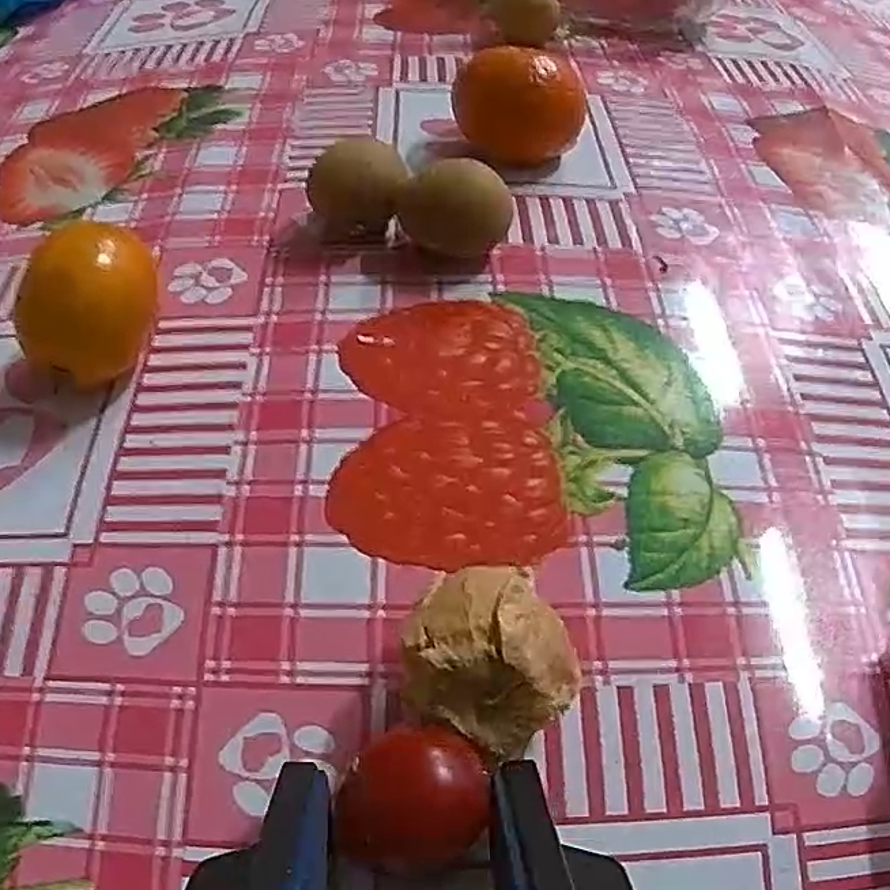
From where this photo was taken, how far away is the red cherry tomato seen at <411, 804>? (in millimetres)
Estimated at 117 mm.
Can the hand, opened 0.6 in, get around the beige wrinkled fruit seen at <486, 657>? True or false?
false
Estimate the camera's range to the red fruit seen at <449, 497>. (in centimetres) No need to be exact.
That's 16 cm.
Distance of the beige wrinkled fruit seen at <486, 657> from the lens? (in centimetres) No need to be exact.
Maybe 12 cm.
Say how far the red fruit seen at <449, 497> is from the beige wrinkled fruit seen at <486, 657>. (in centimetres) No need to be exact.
Estimated: 5 cm.
